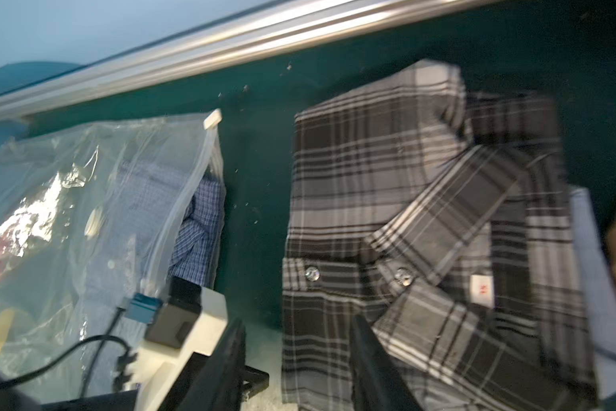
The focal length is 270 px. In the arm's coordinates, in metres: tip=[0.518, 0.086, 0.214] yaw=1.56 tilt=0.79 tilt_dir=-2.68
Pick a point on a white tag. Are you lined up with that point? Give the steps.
White tag: at (481, 284)
Going straight down, the gripper lands at: (366, 293)
Gap right in the image ≈ 0.086 m
Gap up in the image ≈ 0.010 m
Image right, in the arm's axes = (cos(yaw), sin(yaw)) = (cos(1.56), sin(1.56)) = (0.011, 1.000)
Image up, in the arm's axes = (-sin(yaw), cos(yaw)) = (-1.000, 0.011)
Move = gap right · image right + gap up · image up = 0.086 · (0.011, 1.000) + 0.010 · (-1.000, 0.011) = (-0.009, 0.086) m
Target = tip + move = (0.518, 0.086) + (-0.009, 0.086) = (0.509, 0.172) m
Length of the move = √((-0.009)² + 0.086²) = 0.086 m
Lined up (within 0.02 m)? 0.086 ≥ 0.02, so no
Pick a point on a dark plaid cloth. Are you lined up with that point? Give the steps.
Dark plaid cloth: at (430, 188)
Going straight down, the gripper lands at: (366, 293)
Gap right in the image ≈ 0.058 m
Gap up in the image ≈ 0.083 m
Image right, in the arm's axes = (cos(yaw), sin(yaw)) = (cos(1.56), sin(1.56)) = (0.011, 1.000)
Image up, in the arm's axes = (-sin(yaw), cos(yaw)) = (-1.000, 0.011)
Move = gap right · image right + gap up · image up = 0.058 · (0.011, 1.000) + 0.083 · (-1.000, 0.011) = (-0.082, 0.059) m
Target = tip + move = (0.518, 0.086) + (-0.082, 0.059) = (0.436, 0.145) m
Length of the move = √((-0.082)² + 0.059²) = 0.101 m
Lined up (within 0.02 m)? 0.101 ≥ 0.02, so no
